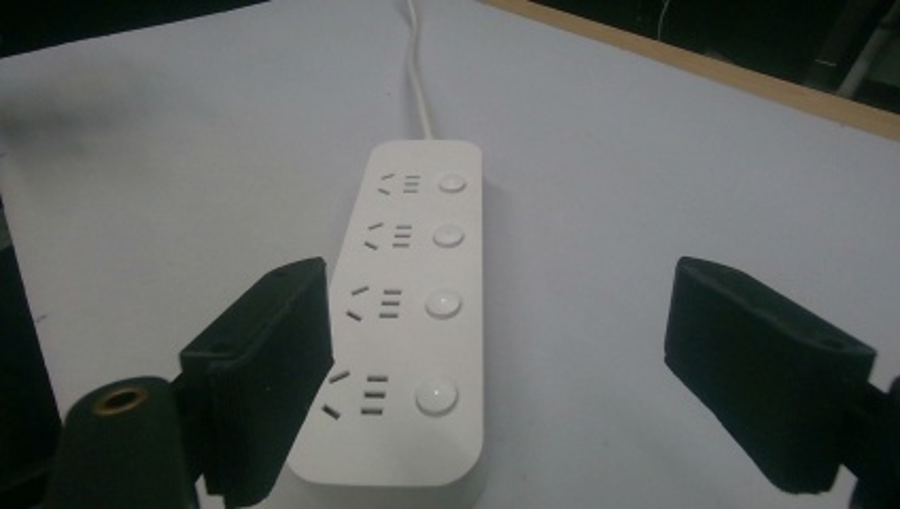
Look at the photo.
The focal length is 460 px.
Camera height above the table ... 0.18 metres
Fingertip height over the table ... 0.10 metres
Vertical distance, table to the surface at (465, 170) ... 0.03 metres
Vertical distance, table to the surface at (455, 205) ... 0.03 metres
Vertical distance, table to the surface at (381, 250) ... 0.03 metres
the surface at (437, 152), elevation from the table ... 0.03 metres
